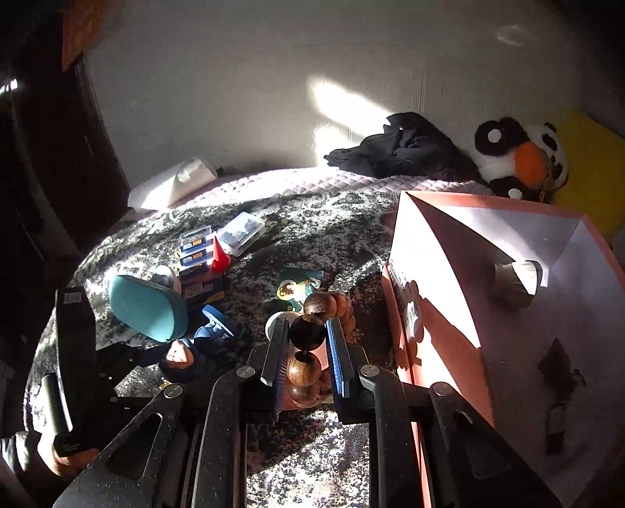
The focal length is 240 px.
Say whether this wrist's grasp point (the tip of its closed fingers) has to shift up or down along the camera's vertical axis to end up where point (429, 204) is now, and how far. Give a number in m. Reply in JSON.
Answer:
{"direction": "up", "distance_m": 0.091}

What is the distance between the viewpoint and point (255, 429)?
0.178m

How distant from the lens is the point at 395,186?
42.1cm

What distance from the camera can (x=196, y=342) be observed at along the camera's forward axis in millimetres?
223

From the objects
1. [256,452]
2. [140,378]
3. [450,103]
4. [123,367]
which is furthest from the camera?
[450,103]

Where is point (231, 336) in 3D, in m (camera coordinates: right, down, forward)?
(-0.079, 0.074, 0.233)

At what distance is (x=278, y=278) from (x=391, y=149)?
0.386m

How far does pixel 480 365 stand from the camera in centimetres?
8.5

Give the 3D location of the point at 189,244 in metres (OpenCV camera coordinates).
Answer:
(-0.189, -0.032, 0.354)

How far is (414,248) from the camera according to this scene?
177 mm

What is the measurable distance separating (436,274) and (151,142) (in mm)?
832

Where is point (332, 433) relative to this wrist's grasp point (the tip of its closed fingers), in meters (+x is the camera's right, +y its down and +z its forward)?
(0.021, 0.111, 0.041)

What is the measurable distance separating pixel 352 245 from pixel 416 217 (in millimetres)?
158

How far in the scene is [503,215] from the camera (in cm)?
18.5

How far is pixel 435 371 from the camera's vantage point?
13.1cm

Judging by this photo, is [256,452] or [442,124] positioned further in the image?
[442,124]

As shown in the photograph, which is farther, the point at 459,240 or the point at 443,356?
the point at 459,240

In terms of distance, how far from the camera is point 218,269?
0.321 m

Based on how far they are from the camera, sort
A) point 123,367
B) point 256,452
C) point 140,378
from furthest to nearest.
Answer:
1. point 140,378
2. point 256,452
3. point 123,367

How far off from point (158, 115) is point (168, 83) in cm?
10.9

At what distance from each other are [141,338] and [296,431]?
23.1 centimetres

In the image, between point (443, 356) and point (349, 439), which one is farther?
point (349, 439)

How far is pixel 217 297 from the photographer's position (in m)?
0.294

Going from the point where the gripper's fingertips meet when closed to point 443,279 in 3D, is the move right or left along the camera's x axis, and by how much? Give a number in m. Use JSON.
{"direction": "right", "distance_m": 0.084}

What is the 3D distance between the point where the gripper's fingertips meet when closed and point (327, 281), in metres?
0.161

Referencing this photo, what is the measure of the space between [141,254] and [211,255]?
0.171 m

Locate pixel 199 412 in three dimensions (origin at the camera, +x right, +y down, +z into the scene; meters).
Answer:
(-0.034, 0.047, 0.060)
